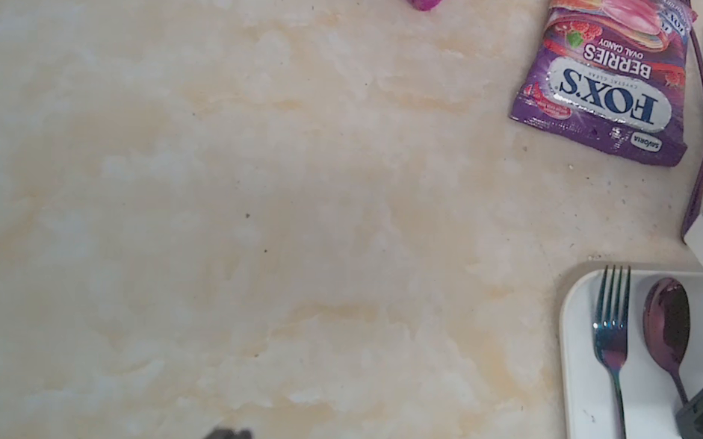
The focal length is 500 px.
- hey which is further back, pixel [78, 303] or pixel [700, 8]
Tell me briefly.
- Pixel [700, 8] is more distant.
